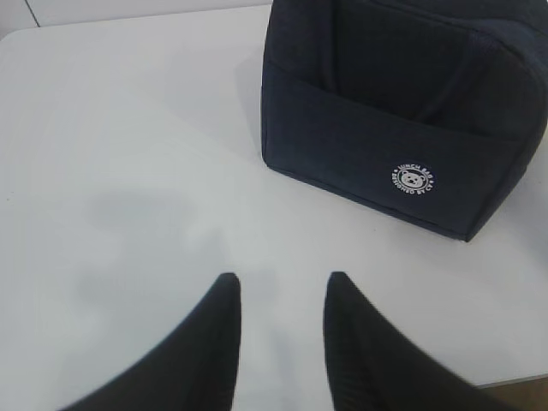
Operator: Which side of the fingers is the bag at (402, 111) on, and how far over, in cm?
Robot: Looks like 8.7 cm to the right.
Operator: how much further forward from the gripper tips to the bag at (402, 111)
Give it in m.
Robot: About 0.196 m, forward only.
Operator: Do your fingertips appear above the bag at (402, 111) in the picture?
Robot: No.
